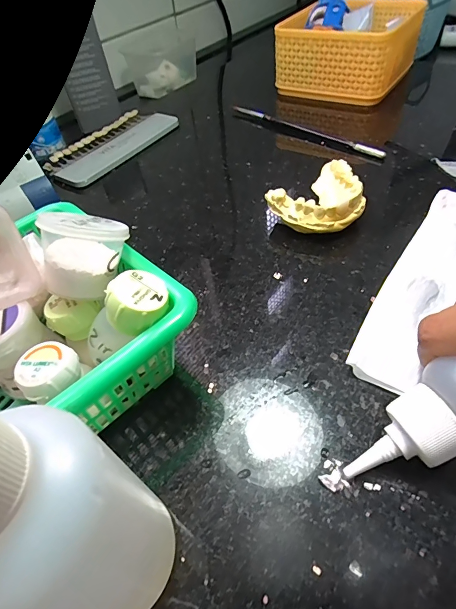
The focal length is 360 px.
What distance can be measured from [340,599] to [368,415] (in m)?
0.072

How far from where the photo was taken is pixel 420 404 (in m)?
0.146

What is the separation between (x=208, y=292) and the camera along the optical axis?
23.5 centimetres

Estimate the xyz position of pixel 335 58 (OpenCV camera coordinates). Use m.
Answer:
(0.111, -0.252, 0.372)

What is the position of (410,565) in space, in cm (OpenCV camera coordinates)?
(6.7, 9.6, 13.4)

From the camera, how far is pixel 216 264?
252 mm

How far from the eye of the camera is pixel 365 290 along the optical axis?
8.73 inches

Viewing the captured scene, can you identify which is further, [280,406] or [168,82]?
[168,82]

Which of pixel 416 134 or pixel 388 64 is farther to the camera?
pixel 416 134

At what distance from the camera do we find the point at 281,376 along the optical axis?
0.189m

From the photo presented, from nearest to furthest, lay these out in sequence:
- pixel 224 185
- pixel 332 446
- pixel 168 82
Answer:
pixel 332 446
pixel 224 185
pixel 168 82

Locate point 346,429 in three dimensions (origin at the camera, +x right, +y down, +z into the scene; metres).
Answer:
(0.055, 0.058, 0.168)

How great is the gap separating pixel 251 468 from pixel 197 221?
0.190 meters

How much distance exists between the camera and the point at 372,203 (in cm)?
27.7

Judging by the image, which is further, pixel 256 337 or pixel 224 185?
pixel 224 185

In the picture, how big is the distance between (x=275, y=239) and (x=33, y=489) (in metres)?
0.219

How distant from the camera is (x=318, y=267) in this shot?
0.239m

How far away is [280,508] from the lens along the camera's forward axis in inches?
5.92

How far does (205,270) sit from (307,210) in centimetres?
8.0

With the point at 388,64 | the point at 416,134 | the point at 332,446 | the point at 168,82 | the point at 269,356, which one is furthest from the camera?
the point at 416,134

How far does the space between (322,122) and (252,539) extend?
42.6cm

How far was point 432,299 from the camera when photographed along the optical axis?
208mm

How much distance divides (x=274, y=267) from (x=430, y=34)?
47.3 centimetres
